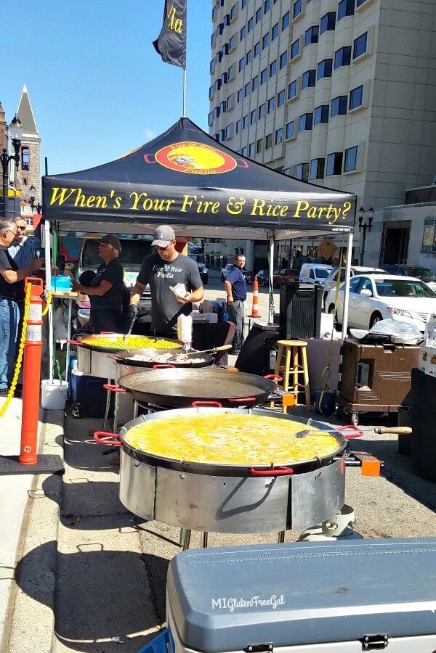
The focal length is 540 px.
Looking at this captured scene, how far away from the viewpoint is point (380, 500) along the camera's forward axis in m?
4.80

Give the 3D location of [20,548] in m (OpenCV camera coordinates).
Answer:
(-1.24, 1.40, 3.41)

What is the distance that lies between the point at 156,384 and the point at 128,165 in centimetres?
415

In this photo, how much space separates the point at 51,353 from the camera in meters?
7.00

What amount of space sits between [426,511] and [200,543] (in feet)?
6.66

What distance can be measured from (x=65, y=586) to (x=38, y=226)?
10155mm

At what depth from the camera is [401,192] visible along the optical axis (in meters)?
38.9

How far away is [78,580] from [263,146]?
59.0m

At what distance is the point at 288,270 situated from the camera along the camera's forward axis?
34.2m

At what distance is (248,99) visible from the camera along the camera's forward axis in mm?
62812

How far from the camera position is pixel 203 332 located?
8.32 meters

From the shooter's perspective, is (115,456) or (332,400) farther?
(332,400)

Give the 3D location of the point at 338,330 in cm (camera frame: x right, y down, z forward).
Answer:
(302, 10, 1366)

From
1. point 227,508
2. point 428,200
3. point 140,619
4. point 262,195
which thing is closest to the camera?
point 227,508

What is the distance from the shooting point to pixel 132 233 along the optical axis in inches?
397

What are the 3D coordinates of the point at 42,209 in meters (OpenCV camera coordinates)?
(-2.04, -1.36, 6.32)

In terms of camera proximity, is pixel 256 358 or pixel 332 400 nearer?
pixel 332 400

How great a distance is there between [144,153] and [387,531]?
5709 millimetres

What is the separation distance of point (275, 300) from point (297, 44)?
112 ft

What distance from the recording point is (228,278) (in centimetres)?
1101

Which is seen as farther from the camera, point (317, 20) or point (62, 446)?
point (317, 20)

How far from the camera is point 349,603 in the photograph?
1.60 metres

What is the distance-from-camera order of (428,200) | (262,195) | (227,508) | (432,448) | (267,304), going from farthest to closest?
(428,200) > (267,304) > (262,195) > (432,448) > (227,508)
